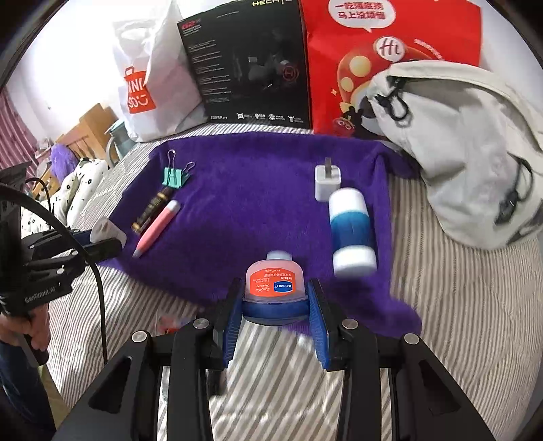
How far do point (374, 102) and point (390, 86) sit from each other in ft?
0.147

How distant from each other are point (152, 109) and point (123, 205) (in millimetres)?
201

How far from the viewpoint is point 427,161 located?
0.145 metres

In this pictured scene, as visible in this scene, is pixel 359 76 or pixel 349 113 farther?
pixel 349 113

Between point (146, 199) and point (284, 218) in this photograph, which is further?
point (146, 199)

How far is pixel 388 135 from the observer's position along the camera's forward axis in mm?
172

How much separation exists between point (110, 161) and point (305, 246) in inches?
22.72

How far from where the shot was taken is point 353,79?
0.631 feet

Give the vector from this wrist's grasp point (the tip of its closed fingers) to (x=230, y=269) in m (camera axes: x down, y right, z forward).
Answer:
(0.000, -0.044, 0.063)

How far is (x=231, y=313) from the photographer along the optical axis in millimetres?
88

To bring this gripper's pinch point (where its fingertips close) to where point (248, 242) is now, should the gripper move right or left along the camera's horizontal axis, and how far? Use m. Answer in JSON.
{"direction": "left", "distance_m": 0.028}

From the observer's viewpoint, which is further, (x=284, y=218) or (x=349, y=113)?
(x=349, y=113)

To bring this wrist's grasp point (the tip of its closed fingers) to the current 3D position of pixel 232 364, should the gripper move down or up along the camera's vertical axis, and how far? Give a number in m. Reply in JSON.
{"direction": "down", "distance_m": 0.076}

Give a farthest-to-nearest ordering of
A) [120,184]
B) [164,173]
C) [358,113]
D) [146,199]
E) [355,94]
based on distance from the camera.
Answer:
[120,184] > [164,173] > [146,199] > [358,113] > [355,94]

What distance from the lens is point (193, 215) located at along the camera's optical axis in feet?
0.770

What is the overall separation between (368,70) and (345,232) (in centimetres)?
19.6

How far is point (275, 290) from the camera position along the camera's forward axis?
0.105 metres

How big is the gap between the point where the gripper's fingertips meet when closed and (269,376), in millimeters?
82

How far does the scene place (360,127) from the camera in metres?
0.245

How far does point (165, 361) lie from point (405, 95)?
0.249 metres

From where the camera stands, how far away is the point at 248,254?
19.7cm

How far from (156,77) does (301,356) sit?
43.8cm

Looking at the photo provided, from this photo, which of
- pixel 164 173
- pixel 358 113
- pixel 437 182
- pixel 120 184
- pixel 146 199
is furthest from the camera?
pixel 120 184

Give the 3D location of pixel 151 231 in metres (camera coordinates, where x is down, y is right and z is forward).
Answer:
(0.001, -0.150, 0.219)

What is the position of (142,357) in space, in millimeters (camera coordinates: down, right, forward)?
(45, -47, 53)

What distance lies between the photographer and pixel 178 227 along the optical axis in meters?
0.230

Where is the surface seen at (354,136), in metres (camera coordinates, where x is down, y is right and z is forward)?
(-0.135, 0.112, 0.263)
